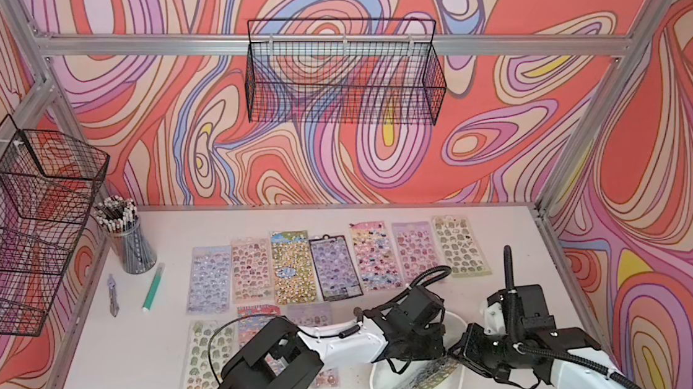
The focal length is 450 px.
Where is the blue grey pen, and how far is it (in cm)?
(111, 284), 105.4 cm
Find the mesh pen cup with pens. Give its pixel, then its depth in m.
(117, 217), 0.965 m
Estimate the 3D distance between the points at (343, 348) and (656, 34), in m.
0.866
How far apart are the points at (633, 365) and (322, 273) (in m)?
0.684
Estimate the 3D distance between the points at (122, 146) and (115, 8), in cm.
33.1
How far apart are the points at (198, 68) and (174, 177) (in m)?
0.316
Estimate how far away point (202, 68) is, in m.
0.974
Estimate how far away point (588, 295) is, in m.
1.091
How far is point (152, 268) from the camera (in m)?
1.091
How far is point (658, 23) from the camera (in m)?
0.866
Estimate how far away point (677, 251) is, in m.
0.818
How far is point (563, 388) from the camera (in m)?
0.580
